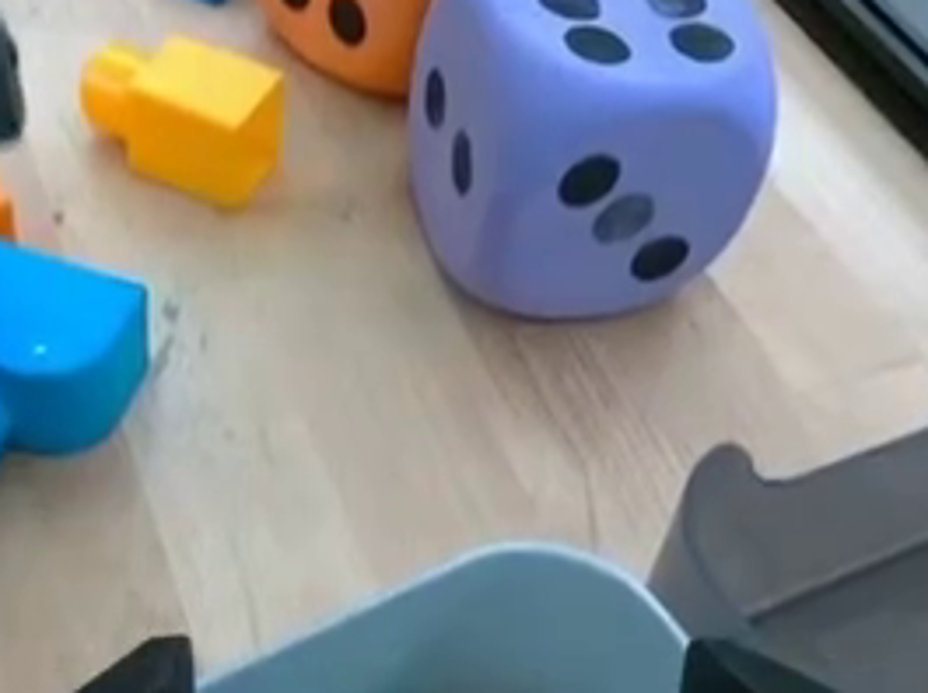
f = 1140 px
To slide the blue block at pixel (8, 327) toward the centre of the photo, which side of it should you push on, left or right? -> left
To push the yellow block at pixel (187, 103) off the farther of the photo's left and right edges, which side of it do I poke, left or right? -> left
Sliding the blue block at pixel (8, 327) straight sideways in the image until it meets the yellow block at pixel (187, 103), which direction would it travel: right or left? -> right
A caption banner slides in from one edge of the photo. From which edge, bottom or top, must it come to cover the yellow block at pixel (187, 103) before the blue block at pixel (8, 327)? -> top
